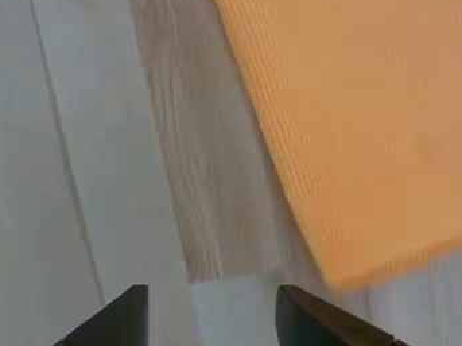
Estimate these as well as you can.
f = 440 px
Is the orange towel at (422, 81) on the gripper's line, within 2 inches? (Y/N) N.
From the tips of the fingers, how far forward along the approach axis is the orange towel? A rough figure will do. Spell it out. Four inches.
